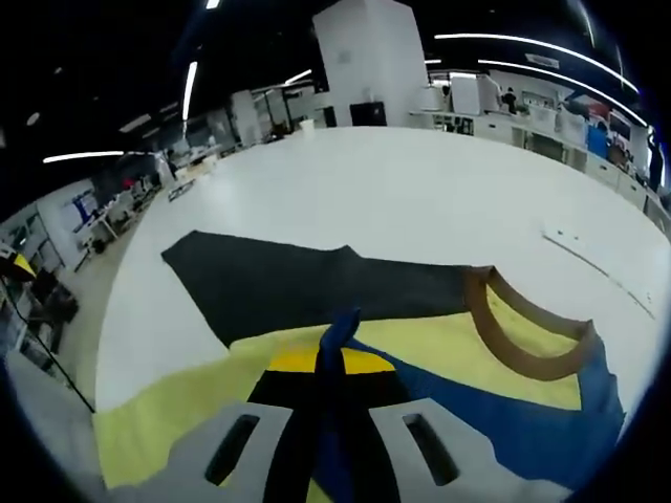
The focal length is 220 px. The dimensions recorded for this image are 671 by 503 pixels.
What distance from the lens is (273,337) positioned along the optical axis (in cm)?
15.0

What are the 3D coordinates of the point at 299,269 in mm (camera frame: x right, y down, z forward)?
(-33, 18, 225)

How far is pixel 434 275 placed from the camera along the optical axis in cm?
18.1

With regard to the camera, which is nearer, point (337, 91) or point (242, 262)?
point (242, 262)

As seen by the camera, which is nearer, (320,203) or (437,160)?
(320,203)

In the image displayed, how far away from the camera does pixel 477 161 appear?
0.403 m

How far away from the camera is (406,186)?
0.343 m

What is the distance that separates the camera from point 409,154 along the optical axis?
49.2 cm

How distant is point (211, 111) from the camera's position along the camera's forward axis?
415.5 cm

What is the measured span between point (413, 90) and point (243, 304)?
3100 millimetres

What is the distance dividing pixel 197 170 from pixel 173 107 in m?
5.275

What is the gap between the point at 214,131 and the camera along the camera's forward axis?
4460 millimetres

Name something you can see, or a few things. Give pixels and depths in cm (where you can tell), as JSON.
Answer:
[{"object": "blue sleeve", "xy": [503, 419]}, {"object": "white strip", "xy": [592, 267]}, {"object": "dark sleeve", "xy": [262, 278], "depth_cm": 22.6}, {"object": "brown collar", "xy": [524, 341]}]

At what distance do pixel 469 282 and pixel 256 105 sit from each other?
627.3 centimetres

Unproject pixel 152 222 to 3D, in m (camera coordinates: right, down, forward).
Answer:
(-0.587, -0.098, 0.550)

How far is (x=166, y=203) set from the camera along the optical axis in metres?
0.711

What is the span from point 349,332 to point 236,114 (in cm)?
619.7

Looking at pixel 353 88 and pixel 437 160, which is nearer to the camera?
pixel 437 160
